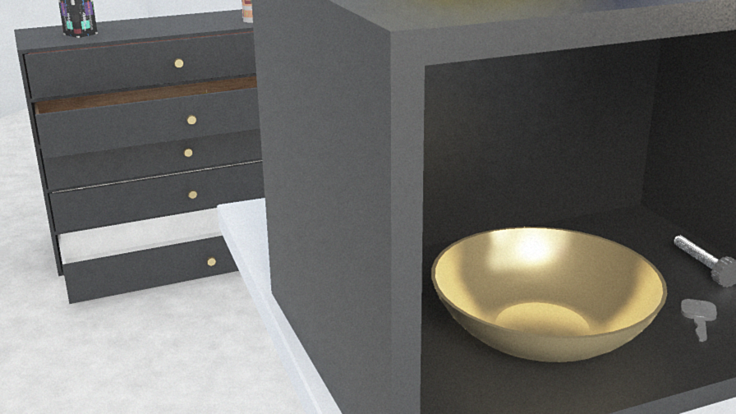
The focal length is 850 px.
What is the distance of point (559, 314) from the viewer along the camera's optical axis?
0.67 m

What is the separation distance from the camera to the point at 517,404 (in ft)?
1.88

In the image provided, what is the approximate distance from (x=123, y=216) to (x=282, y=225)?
6.859 feet

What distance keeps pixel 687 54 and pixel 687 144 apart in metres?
0.08

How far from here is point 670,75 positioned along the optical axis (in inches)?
31.53

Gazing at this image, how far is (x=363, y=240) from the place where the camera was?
491mm

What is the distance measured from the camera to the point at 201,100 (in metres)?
2.48

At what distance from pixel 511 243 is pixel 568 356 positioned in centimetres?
15.3

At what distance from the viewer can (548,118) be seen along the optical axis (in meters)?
0.79

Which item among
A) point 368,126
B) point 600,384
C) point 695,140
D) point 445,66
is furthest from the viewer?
point 695,140

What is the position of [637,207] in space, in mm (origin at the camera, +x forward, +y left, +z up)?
(867, -274, 0)

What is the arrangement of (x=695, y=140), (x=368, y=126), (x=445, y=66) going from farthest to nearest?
(x=695, y=140)
(x=445, y=66)
(x=368, y=126)

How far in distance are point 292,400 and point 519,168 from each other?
54.82 inches

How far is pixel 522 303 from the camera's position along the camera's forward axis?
2.255ft

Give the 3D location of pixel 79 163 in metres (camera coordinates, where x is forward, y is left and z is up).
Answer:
(2.533, 0.859, 0.128)

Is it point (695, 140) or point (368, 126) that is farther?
point (695, 140)

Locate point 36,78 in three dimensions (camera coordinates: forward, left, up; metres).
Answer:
(2.397, 0.933, 0.362)

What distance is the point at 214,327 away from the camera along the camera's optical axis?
2.37m

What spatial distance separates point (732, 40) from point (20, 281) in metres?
2.38

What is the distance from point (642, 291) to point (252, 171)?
86.47 inches

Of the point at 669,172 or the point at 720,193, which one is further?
the point at 669,172

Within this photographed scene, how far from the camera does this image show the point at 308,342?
654mm
